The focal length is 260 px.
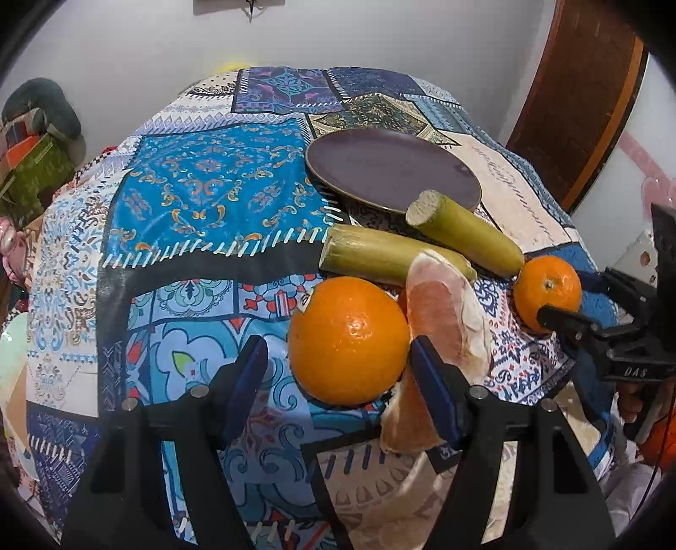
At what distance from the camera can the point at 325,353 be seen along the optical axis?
0.103m

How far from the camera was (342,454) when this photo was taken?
0.370ft

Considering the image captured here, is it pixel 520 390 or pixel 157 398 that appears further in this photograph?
pixel 520 390

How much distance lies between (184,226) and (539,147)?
226.8cm

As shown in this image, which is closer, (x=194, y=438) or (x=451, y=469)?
(x=194, y=438)

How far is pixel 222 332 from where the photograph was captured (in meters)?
0.143

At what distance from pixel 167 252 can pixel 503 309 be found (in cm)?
28.0

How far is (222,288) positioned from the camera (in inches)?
6.42

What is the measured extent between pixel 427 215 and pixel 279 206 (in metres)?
0.123

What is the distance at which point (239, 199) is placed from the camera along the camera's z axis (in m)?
0.218

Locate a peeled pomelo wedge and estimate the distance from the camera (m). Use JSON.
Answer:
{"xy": [444, 313], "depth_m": 0.113}

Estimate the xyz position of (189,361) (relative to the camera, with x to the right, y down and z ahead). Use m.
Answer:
(-0.089, 0.053, 0.129)

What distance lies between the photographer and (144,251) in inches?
6.84

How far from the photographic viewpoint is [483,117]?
5.063 feet

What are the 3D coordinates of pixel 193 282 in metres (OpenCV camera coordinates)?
(-0.101, 0.007, 0.161)

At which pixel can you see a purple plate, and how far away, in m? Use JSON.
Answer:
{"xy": [393, 169], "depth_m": 0.275}

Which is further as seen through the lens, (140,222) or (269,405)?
(140,222)

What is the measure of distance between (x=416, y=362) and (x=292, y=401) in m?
0.072

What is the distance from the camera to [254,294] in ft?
0.560
